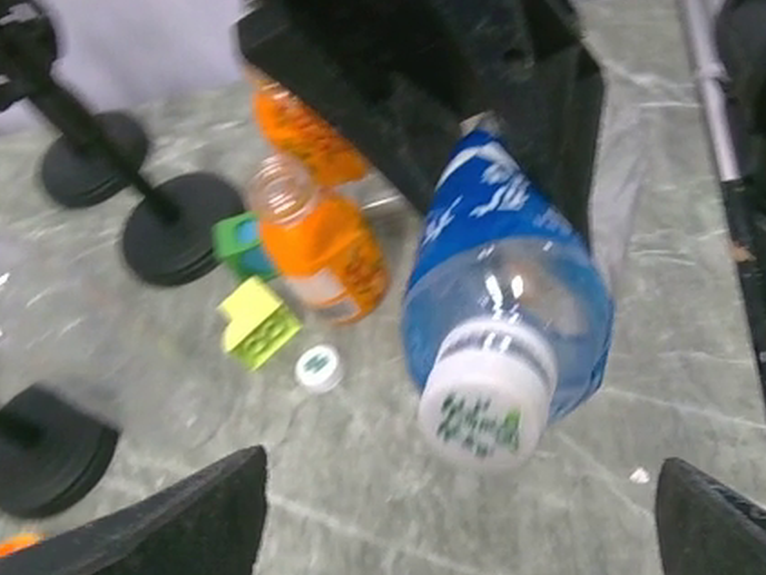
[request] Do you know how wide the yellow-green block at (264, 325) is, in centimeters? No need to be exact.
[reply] I'd put it at 5 centimeters.
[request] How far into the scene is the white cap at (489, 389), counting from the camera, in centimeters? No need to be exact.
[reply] I'd say 16 centimeters.
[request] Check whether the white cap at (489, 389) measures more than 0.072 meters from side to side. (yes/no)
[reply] No
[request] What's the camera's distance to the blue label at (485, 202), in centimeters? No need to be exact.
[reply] It's about 18 centimeters away.
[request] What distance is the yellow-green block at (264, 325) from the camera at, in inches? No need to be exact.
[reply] It's 19 inches away.
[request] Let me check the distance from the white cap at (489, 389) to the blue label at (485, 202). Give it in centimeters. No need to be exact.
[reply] 5 centimeters
